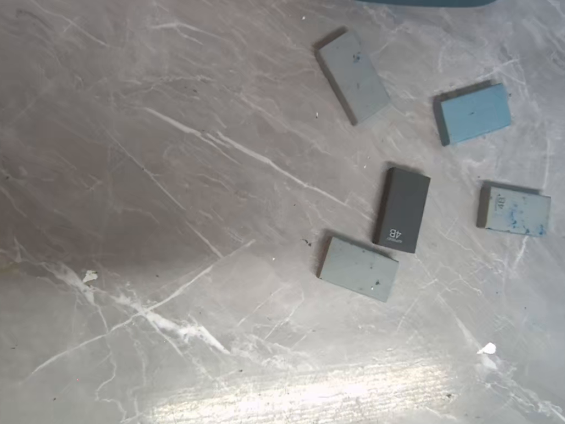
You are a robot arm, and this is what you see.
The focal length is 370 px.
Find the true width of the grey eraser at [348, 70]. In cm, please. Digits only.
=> 2.6
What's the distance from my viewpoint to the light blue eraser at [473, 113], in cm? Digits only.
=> 22.7
